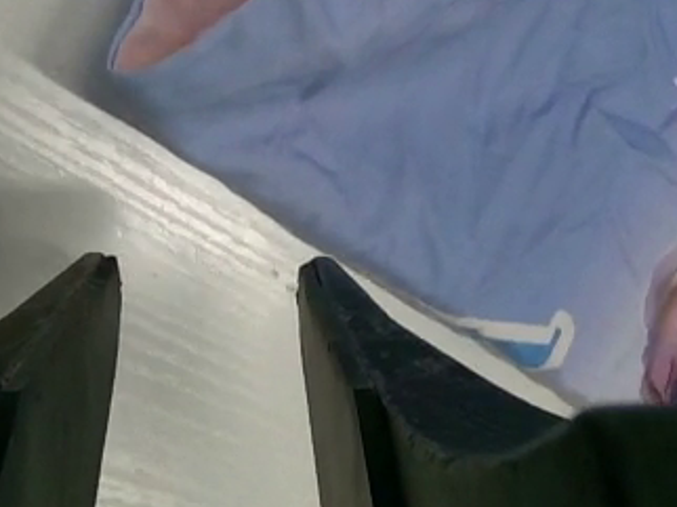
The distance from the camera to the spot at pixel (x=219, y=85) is 16.9 centimetres.
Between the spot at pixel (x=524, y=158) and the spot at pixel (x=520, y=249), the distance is 2.6 centimetres.
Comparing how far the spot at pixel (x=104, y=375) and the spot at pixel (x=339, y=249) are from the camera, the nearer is the spot at pixel (x=104, y=375).
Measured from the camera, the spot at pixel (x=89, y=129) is 15.5 centimetres away.
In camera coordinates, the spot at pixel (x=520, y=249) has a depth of 24.2 centimetres.
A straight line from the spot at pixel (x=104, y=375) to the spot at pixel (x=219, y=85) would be 6.7 centimetres long.
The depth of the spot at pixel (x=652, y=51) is 26.6 centimetres.
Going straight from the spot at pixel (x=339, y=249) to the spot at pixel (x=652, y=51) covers 13.6 centimetres.
